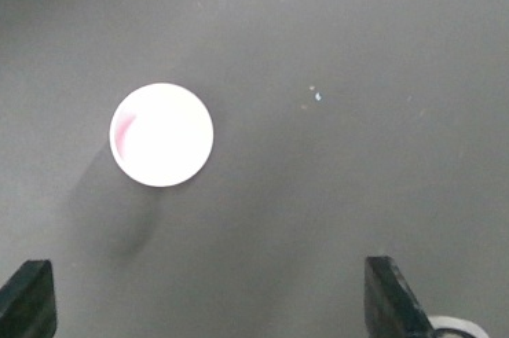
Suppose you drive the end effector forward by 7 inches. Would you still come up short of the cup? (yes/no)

Yes.

